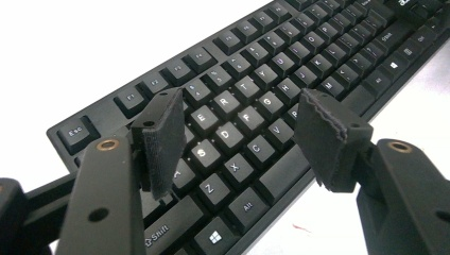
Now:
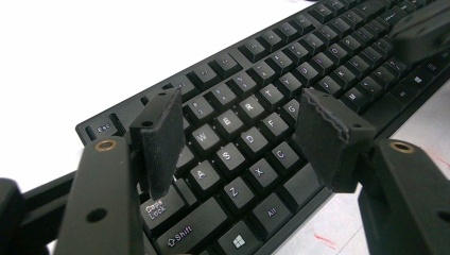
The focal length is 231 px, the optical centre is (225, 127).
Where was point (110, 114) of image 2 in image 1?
[82, 116]
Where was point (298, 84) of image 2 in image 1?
[274, 75]
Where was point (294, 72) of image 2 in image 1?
[270, 63]
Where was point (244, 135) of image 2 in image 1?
[219, 131]
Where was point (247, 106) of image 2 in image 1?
[222, 101]
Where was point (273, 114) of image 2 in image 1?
[248, 107]
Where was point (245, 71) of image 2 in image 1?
[220, 65]
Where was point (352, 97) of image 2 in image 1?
[329, 86]
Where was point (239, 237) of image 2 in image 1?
[215, 233]
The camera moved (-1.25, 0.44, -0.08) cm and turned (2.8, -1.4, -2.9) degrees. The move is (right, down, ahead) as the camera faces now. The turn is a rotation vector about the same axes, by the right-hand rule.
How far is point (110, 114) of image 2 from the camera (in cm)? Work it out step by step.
Match in image 1: (82, 116)
Lens distortion: small
Without the rotation = (82, 116) rotated by (-2.8, 1.4, 2.9) degrees = (90, 120)
Shift in x = 90 - 110 = -20 px
Pixels from centre = 90 - 225 = -135 px
Depth = (focal length · move right - pixels from centre · move ahead) / shift = (231 · (-1.25) - (-135) · (-0.08)) / (-20) = (-288.75 - 10.8) / (-20) = -299.55 / (-20) = 15.0 cm
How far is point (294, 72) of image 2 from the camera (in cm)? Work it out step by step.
Match in image 1: (270, 63)
Lens distortion: small
Without the rotation = (270, 63) rotated by (-2.8, 1.4, 2.9) degrees = (278, 77)
Shift in x = 278 - 294 = -16 px
Pixels from centre = 278 - 225 = 53 px
Depth = (focal length · move right - pixels from centre · move ahead) / shift = (231 · (-1.25) - 53 · (-0.08)) / (-16) = (-288.75 - (-4.24)) / (-16) = -284.51 / (-16) = 17.8 cm
